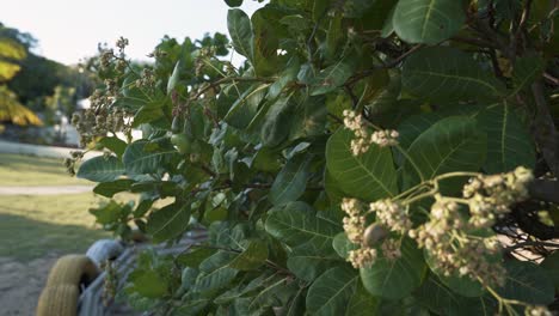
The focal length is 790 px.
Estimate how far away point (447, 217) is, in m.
0.88
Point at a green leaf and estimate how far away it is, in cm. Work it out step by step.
Location: (448, 76)
Endpoints: (404, 67), (502, 86)
Size in pixels = sqrt((502 - 404)**2 + (86 - 67)**2) = 100 px
Physical size ~ 14.1 cm
Distance from the camera = focal length * physical size / size in pixels = 790 * 14.1 / 100 = 111.4 cm
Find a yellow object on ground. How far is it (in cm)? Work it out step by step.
Location: (72, 271)
Endpoints: (49, 275), (96, 266)
Size in pixels = sqrt((96 - 49)**2 + (275 - 266)**2) = 48 px
Physical size ~ 19.3 cm
Distance from the camera = focal length * physical size / size in pixels = 790 * 19.3 / 48 = 317.6 cm
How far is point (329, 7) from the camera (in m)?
1.17
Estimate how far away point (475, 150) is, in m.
1.02
